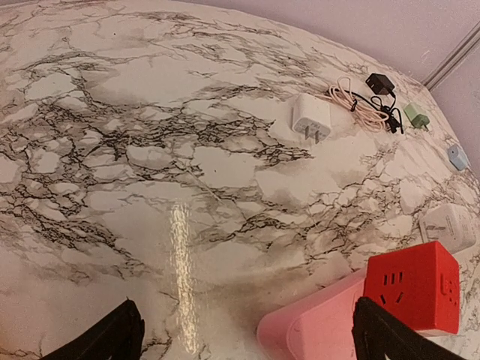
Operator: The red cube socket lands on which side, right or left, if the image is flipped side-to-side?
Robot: Left
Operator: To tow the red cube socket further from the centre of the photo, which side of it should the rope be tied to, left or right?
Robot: Right
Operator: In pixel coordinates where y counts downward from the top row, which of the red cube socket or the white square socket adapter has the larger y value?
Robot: The red cube socket
